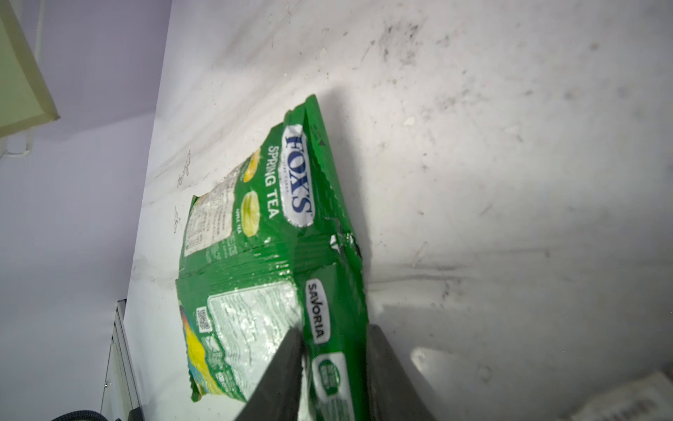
The point at 142,255 lies at roughly 359mm from the camera.
The point at 581,260 lies at roughly 60mm from the camera.
The point at 551,194 lies at roughly 64mm from the camera.
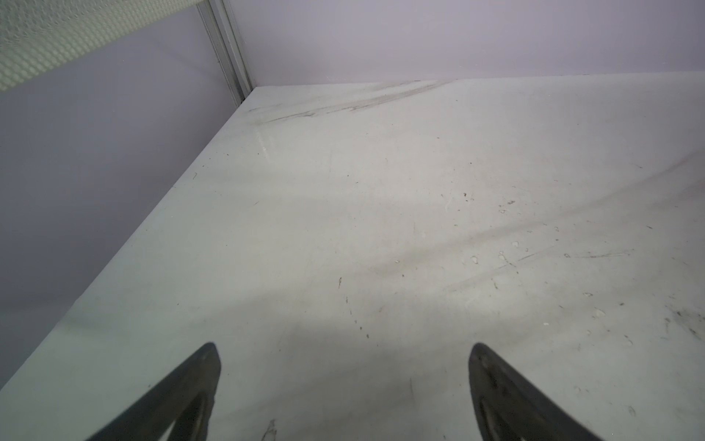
The point at 246,86 lies at roughly 426mm from the camera.
The point at 123,316 lies at roughly 182mm from the camera.
The point at 463,203 lies at roughly 210mm from the camera.
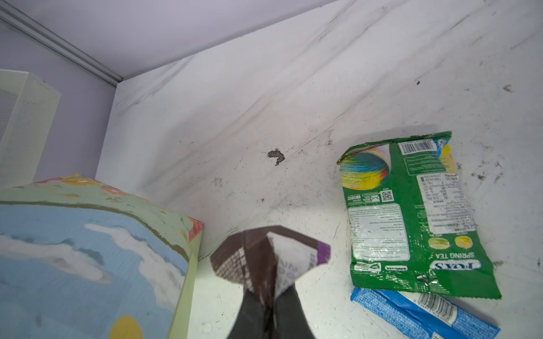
The point at 371,228 lies at roughly 223mm from the camera.
The point at 52,99 lies at roughly 383mm from the camera.
The point at 57,239 lies at roughly 135mm from the camera.
